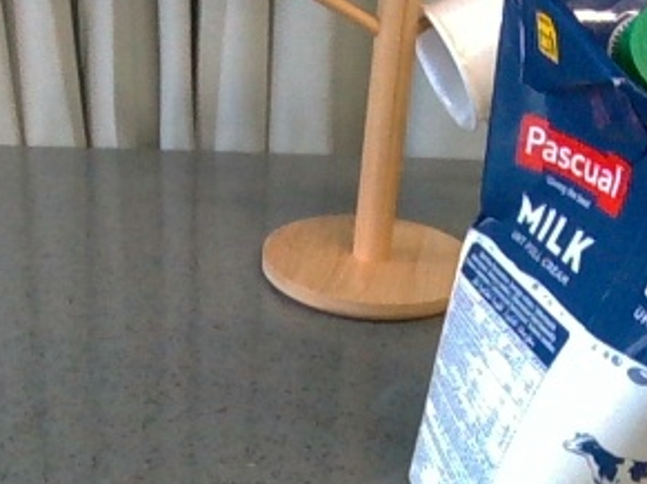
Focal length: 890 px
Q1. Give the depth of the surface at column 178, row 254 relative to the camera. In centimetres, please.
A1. 54.9 centimetres

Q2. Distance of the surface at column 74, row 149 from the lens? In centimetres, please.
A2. 72.0 centimetres

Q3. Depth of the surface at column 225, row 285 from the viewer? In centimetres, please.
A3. 51.0 centimetres

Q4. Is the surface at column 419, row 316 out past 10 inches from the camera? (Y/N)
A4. Y

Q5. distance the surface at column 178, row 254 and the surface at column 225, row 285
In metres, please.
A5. 0.054 metres

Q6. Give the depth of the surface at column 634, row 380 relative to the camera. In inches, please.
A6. 9.3 inches

